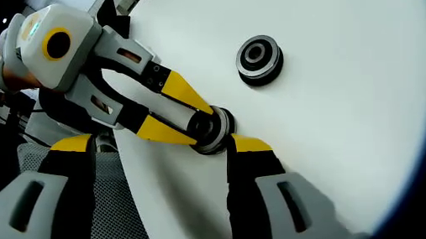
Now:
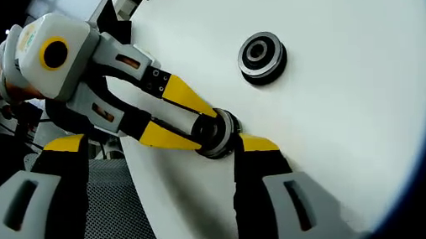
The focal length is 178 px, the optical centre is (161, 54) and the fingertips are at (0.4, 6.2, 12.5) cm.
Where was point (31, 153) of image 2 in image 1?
[24, 143]
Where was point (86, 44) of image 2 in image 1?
[89, 37]
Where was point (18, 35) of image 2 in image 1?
[21, 24]
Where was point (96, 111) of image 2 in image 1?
[94, 103]
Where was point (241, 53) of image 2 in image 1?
[239, 54]
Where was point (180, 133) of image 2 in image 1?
[176, 128]
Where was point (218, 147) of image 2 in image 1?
[213, 143]
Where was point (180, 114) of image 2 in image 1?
[177, 109]
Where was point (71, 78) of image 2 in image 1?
[71, 69]
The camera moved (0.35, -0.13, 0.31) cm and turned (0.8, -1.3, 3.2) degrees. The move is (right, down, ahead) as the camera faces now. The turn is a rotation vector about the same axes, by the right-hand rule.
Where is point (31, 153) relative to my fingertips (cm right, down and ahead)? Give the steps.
Match in image 1: (24, 143)
Lens distortion: too large to triangulate
Depth: about 19.2 cm
Right of the camera: about -20.6 cm
Down from the camera: about 15.8 cm
Offset = (right, down, depth) - fingertips = (-20.6, 15.8, 19.2) - (0.4, 6.2, 12.5) = (-21.0, 9.6, 6.7) cm
Would the fingertips close on that exact spot? no
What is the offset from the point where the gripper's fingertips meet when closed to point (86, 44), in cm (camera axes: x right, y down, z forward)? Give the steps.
Match in image 1: (89, 37)
Lens distortion: small
With the camera's turn undone = (89, 37) rotated by (-0.8, 1.3, -3.2) degrees = (93, 44)
Parallax in x = 93 - 86 = 7 px, too small to triangulate
Depth: about 14.6 cm
Right of the camera: about -6.5 cm
Down from the camera: about -0.9 cm
Offset = (right, down, depth) - fingertips = (-6.5, -0.9, 14.6) - (0.4, 6.2, 12.5) = (-6.9, -7.1, 2.1) cm
Would the fingertips close on that exact spot? no
